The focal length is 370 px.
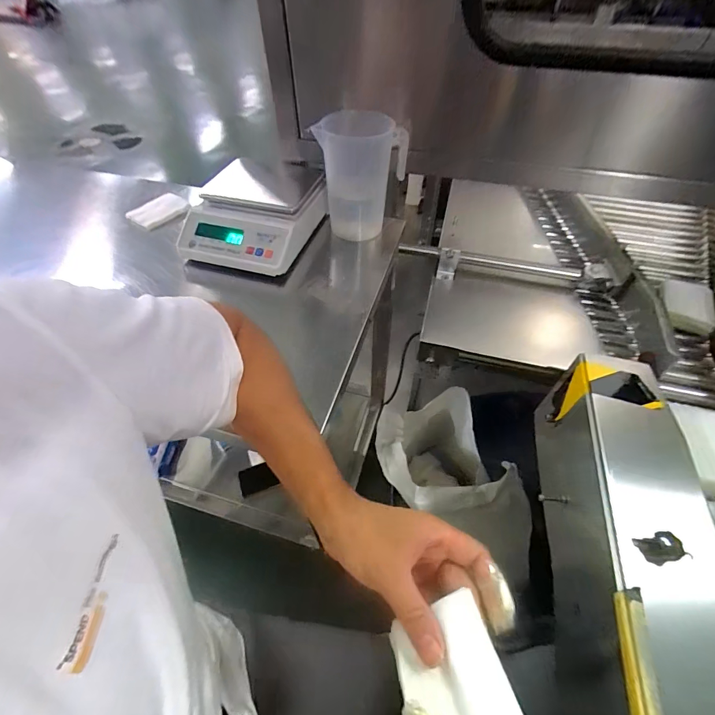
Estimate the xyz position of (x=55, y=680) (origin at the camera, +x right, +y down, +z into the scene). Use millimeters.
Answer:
(-140, 150, 172)

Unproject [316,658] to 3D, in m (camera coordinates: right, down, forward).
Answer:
(-0.059, 0.431, 0.530)

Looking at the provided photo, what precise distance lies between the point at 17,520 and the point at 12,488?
15 millimetres

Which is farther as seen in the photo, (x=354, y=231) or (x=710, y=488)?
(x=354, y=231)

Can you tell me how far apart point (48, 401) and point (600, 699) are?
903mm

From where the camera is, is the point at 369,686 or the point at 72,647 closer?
the point at 72,647

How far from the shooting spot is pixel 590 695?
63.3 cm

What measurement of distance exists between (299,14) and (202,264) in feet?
1.235

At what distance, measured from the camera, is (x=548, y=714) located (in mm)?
652

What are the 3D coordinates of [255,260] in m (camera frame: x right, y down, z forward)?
(-0.159, -0.150, 0.576)

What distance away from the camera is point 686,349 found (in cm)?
56.6

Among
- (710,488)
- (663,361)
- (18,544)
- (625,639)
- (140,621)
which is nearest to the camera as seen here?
(18,544)

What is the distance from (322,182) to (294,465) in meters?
0.548

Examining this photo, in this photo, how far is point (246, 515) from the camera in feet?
3.063

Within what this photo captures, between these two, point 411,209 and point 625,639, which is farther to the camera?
point 411,209

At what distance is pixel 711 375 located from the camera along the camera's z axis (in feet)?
1.749

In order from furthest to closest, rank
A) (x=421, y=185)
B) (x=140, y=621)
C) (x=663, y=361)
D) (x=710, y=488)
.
(x=421, y=185), (x=663, y=361), (x=710, y=488), (x=140, y=621)

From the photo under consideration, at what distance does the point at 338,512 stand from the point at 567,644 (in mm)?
665

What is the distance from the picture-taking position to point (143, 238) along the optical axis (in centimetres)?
66.7

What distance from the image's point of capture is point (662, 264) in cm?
70.4

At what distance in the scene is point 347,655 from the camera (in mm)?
533

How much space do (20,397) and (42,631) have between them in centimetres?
10.8

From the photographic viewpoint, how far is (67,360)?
19.7 cm
